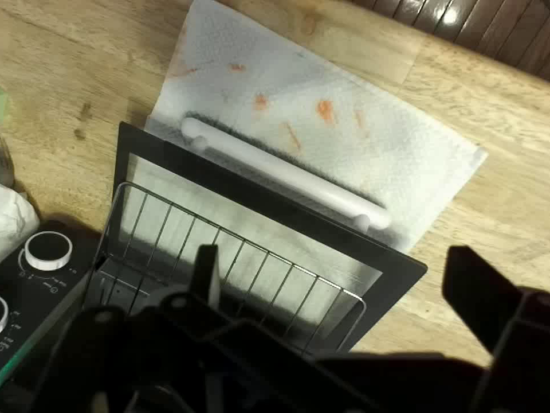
> Estimate the distance between the camera and the spot at pixel x=455, y=215. (Unit: inches)
About 15.1 inches.
> Guess how far the spot at pixel x=10, y=77 is from the lens. (Unit: inches)
About 16.5 inches.
> Distance of the spot at pixel x=351, y=74 relative to the spot at pixel x=427, y=106? (Unit: inches)
About 2.6 inches.
> If I drew a straight line from the spot at pixel x=331, y=193 to the spot at pixel x=46, y=51, how long would it be? (Unit: inches)
About 12.0 inches.
> What is the distance between the camera and the spot at pixel x=11, y=379? (Unit: inches)
About 13.5 inches.
> What's the range from the camera to the spot at pixel x=46, y=51? (Unit: inches)
About 15.6 inches.
> From the camera's point of view, is the spot at pixel x=351, y=74 more than 20 inches away?
No.
> Range to the spot at pixel x=427, y=106? (Unit: inches)
About 13.7 inches.
